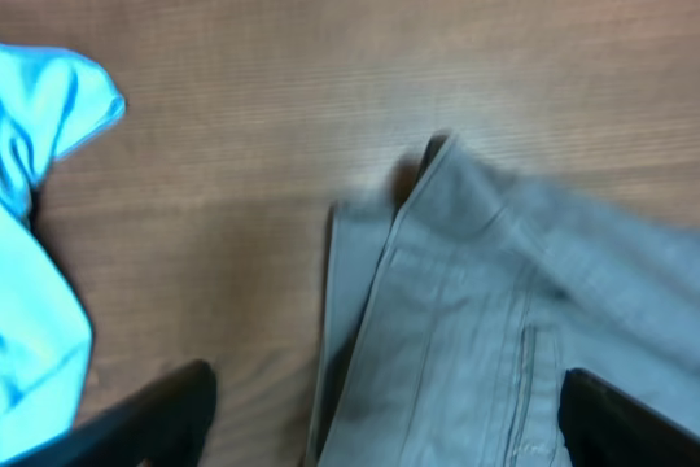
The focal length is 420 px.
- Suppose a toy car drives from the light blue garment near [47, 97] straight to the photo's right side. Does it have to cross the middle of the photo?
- Yes
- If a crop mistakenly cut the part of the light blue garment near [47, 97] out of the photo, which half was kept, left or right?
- Right
